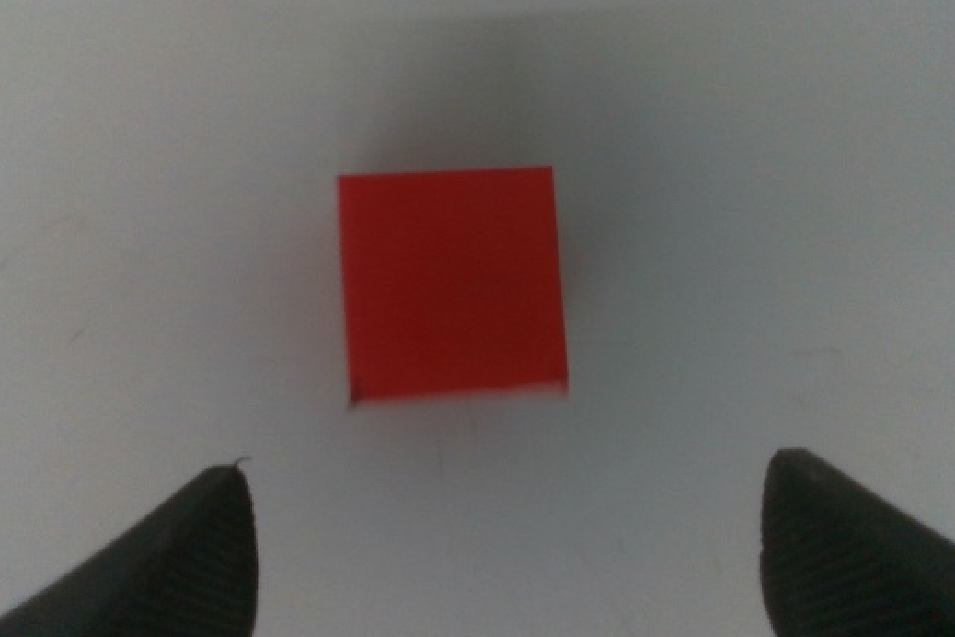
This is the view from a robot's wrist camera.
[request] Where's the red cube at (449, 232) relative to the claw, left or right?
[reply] I'd say left.
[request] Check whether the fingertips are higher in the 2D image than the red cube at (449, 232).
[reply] No.
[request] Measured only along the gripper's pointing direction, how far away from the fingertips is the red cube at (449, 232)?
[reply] 0.079 m forward.
